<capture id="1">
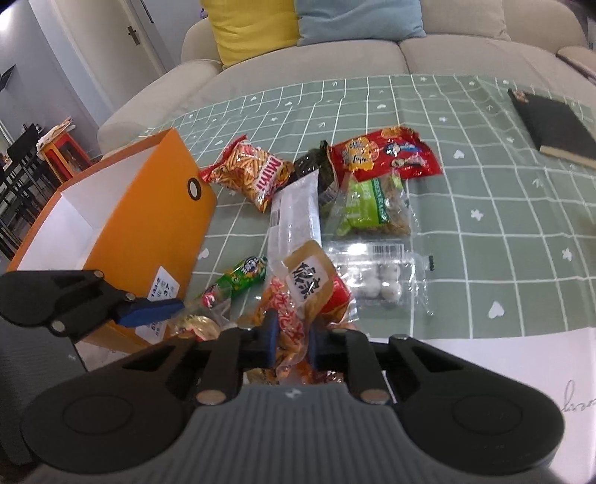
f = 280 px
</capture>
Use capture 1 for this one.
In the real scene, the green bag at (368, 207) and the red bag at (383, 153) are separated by 95 mm, point to point.
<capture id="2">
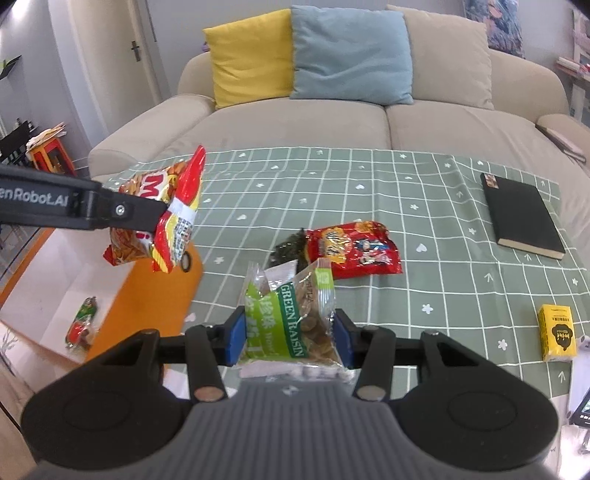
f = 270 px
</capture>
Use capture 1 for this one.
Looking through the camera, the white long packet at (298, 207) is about 262 mm away.
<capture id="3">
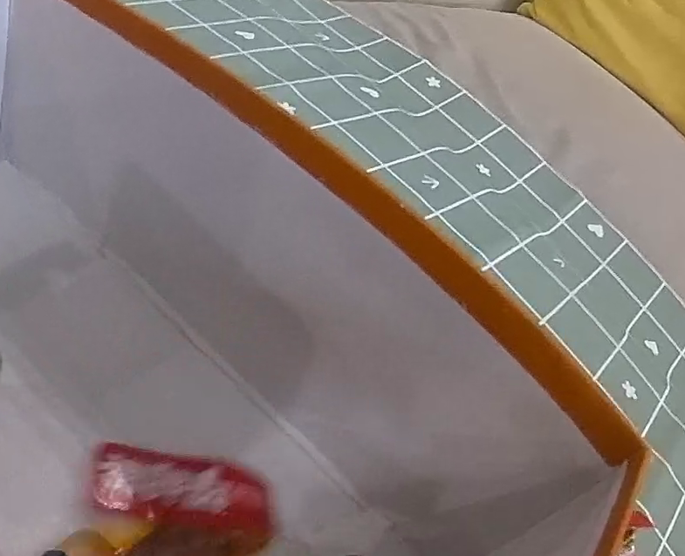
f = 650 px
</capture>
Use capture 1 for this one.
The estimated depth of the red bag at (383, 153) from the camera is 276 mm.
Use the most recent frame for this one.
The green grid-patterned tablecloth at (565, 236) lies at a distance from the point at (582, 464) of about 337 mm.
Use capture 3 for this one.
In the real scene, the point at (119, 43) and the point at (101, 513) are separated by 168 mm, point to point.
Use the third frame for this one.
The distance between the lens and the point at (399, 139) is 470 mm.
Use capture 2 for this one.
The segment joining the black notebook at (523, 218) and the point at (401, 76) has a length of 667 mm.
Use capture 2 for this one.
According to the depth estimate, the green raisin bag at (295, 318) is 136 mm from the camera.
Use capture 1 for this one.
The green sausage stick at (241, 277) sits 239 mm from the camera.
